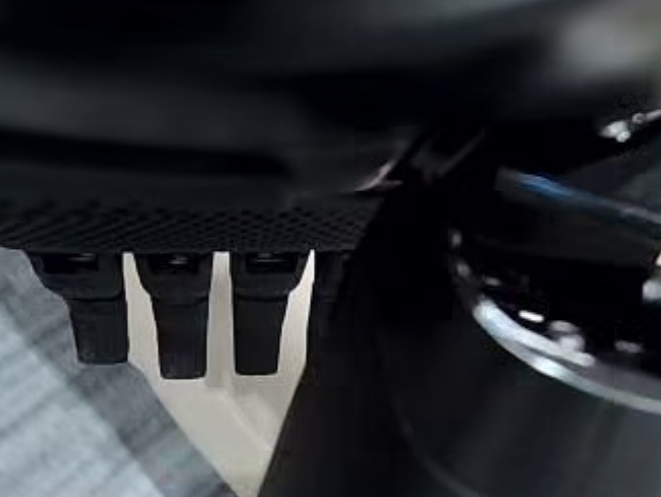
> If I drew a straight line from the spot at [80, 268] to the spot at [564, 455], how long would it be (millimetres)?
Around 92 millimeters, point to point.
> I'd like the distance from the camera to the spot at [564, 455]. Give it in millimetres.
I'd say 63 millimeters.
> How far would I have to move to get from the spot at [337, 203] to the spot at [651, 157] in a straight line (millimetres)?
roughly 34 millimeters
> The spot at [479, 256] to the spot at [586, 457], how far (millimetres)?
I'd say 22 millimeters.
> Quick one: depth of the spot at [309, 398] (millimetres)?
It's 81 millimeters away.
